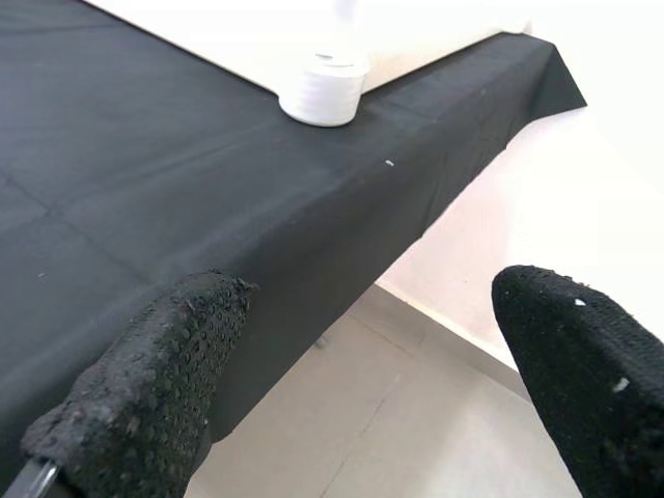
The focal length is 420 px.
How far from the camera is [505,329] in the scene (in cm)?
9.5

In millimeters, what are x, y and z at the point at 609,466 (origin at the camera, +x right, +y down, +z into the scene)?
(41, 33, 64)

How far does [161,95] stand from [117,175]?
89mm

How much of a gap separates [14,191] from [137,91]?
0.370ft

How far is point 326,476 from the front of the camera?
774 mm

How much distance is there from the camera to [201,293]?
3.20 inches

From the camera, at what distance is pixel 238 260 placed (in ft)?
0.566

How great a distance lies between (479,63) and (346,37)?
0.273 metres

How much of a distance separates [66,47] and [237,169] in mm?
183

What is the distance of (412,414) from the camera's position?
873mm

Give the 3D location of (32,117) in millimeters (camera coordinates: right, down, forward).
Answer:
(-158, -68, 218)

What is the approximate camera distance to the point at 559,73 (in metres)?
0.605

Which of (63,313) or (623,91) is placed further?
(623,91)

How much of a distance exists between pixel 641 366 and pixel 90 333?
14.5 cm

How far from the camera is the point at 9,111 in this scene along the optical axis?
218 mm

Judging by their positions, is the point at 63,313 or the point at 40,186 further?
the point at 40,186

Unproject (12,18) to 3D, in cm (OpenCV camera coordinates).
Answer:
(-24.0, -17.0, 31.2)

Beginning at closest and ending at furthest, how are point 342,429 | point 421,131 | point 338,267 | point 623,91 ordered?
1. point 338,267
2. point 421,131
3. point 623,91
4. point 342,429

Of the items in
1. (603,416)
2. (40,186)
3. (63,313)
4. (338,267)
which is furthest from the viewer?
(338,267)

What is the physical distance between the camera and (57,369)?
12.5 cm

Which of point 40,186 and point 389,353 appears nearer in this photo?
point 40,186

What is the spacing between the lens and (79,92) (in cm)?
24.6

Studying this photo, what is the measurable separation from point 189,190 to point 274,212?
4.1 cm
